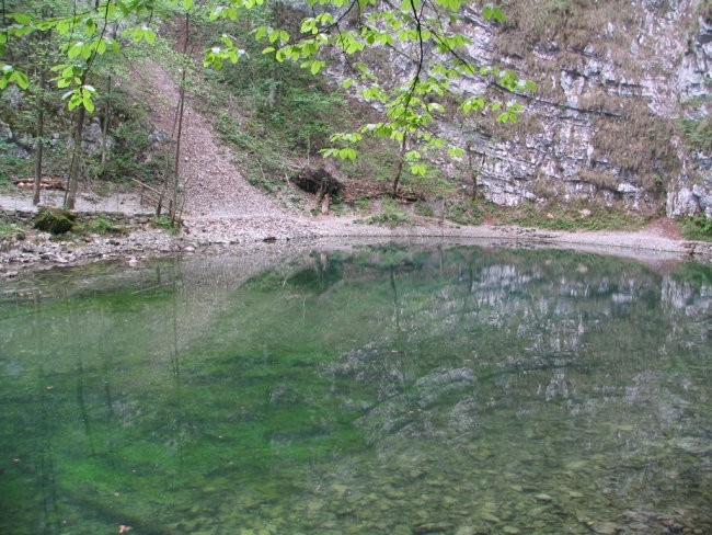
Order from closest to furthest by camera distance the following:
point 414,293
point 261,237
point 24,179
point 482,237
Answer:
point 414,293 < point 24,179 < point 261,237 < point 482,237

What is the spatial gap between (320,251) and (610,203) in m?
20.5

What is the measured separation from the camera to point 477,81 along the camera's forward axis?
34.0 meters

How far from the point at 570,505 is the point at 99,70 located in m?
17.9

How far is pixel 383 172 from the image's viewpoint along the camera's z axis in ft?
103

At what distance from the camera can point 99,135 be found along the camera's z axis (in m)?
22.0

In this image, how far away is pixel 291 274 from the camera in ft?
53.6

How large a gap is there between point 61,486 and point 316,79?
32649 millimetres

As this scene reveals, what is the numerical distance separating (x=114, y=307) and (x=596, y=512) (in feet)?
32.7

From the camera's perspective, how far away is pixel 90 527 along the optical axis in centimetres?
402

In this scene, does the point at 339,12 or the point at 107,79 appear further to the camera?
the point at 339,12

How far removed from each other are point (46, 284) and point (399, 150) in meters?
23.6

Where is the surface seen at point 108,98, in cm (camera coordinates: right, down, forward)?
(-988, -677, 2067)

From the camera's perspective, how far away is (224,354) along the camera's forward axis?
330 inches

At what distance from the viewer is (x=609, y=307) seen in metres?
13.5

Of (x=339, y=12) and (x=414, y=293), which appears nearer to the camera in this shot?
(x=414, y=293)

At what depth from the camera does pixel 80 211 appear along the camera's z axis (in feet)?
59.6

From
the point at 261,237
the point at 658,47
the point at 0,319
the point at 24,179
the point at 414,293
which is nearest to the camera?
the point at 0,319

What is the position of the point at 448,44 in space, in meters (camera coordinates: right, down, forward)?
(0.62, -1.50, 3.47)

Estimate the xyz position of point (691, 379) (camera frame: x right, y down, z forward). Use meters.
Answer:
(5.09, 1.70, 7.84)

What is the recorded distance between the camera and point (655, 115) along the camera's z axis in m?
32.9

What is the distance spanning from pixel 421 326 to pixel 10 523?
809cm

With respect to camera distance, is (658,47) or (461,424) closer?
(461,424)
